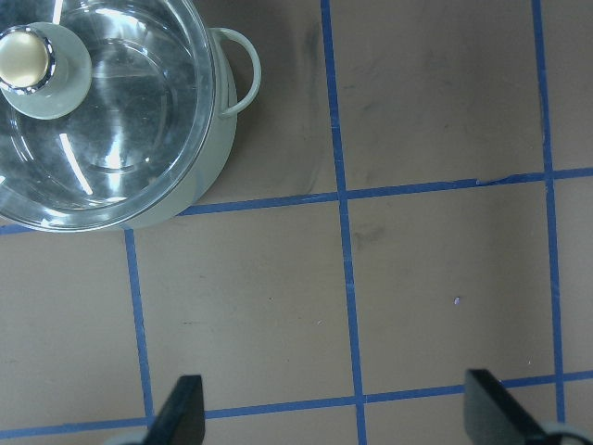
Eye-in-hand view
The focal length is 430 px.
side offset from the jaws to the lid at (85, 169):
Left: 8 inches.
jaw tips to the lid at (85, 169) forward along the approach axis:
10 inches.
